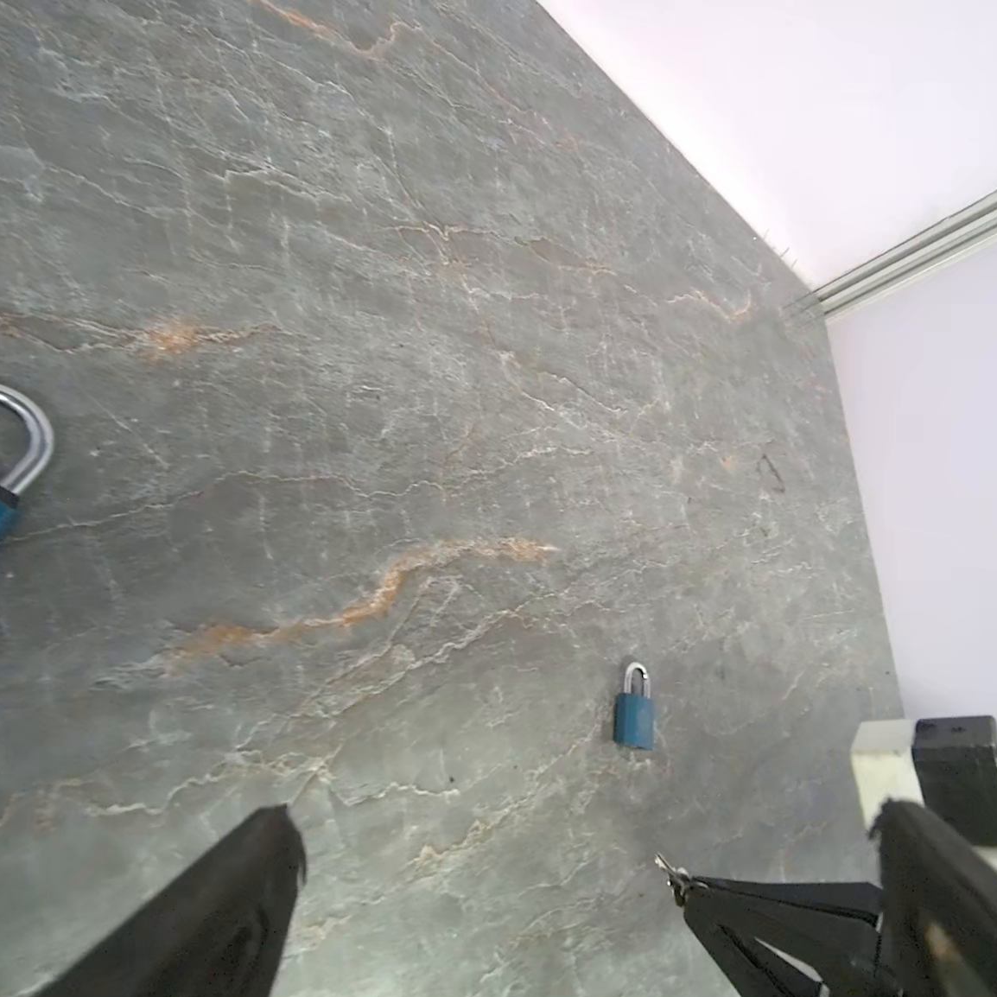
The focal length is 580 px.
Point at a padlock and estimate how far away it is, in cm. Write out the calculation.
Location: (636, 710)
Edges: (633, 662), (633, 747)
Size in pixels = 747 - 662 = 85 px
Actual size ≈ 4.5 cm
Depth = focal length · actual size / size in pixels = 580 · 4.5 / 85 = 30.7 cm
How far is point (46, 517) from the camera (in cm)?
17.0
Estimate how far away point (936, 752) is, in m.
0.189
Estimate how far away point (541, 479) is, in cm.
31.8
